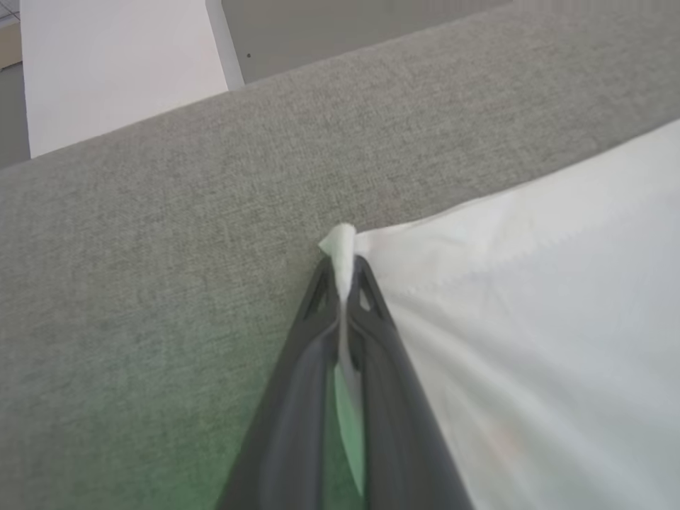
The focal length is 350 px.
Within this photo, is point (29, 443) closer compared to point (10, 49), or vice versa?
point (29, 443)

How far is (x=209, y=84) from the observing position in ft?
1.073

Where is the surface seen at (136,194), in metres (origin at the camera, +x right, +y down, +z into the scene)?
(-0.063, -0.019, 0.105)

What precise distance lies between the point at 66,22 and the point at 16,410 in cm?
44.4

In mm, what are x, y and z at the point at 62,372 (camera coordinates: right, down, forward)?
(-75, 32, 90)

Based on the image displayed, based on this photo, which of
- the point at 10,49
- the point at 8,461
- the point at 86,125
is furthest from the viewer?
the point at 10,49

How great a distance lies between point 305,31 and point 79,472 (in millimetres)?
557

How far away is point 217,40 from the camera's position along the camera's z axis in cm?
34.1

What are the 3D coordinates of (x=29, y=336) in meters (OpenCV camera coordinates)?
(-0.087, 0.023, 0.093)

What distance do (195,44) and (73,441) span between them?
0.366 meters

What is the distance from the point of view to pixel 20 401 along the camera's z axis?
0.090 m

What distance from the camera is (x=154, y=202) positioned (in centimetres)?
10.3

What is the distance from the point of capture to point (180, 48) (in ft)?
1.097

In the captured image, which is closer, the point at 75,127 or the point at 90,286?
the point at 90,286

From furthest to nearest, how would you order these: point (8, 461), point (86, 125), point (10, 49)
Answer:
point (10, 49), point (86, 125), point (8, 461)

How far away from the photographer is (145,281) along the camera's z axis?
9.5 cm

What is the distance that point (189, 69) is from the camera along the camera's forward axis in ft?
1.084

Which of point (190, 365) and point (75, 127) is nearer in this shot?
point (190, 365)

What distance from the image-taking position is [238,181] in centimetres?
10.6

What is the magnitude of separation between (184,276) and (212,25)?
1.155ft

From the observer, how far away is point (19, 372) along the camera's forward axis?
0.091 m

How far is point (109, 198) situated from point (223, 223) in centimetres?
3.9

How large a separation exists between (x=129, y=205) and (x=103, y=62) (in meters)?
0.345
